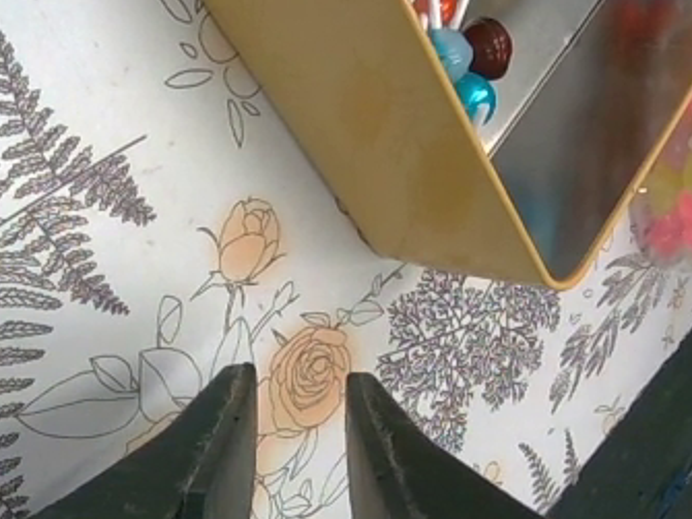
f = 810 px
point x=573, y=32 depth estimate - 0.25 m
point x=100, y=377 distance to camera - 0.16 m
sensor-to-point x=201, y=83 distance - 0.17 m
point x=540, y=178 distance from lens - 0.21 m
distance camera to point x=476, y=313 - 0.24 m
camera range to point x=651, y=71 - 0.22 m
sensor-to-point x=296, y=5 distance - 0.15 m
